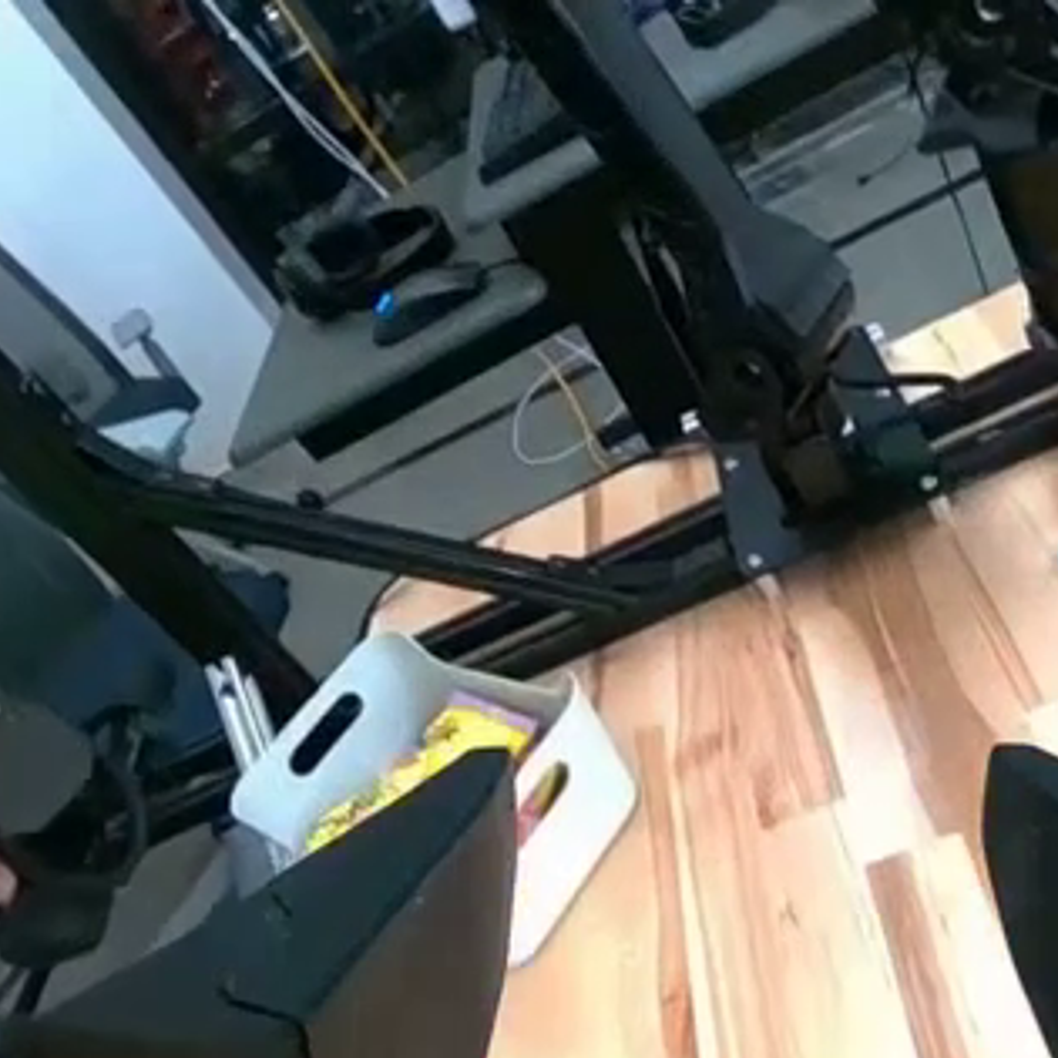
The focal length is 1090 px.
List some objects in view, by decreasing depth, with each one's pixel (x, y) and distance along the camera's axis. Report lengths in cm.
black headphones: [344, 267]; 122.3 cm
white plastic bin: [381, 700]; 64.4 cm

